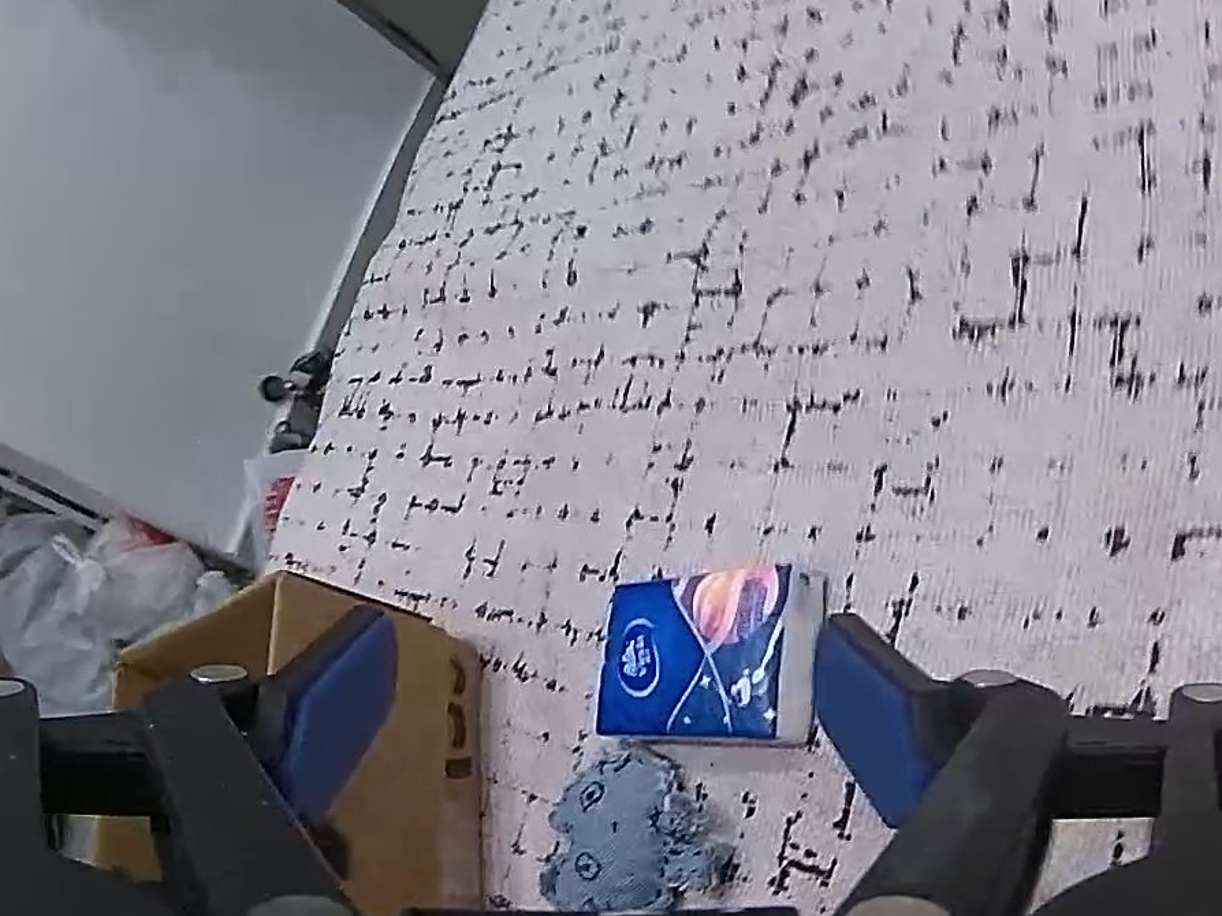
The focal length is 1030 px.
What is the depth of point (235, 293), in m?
1.492
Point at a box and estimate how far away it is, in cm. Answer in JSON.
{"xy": [408, 816], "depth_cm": 32.5}
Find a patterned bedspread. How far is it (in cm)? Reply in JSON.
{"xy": [1076, 181], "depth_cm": 28.4}
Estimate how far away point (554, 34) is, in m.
0.591
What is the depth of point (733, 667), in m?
0.278
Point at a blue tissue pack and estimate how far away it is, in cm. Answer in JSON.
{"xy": [704, 655], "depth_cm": 28.7}
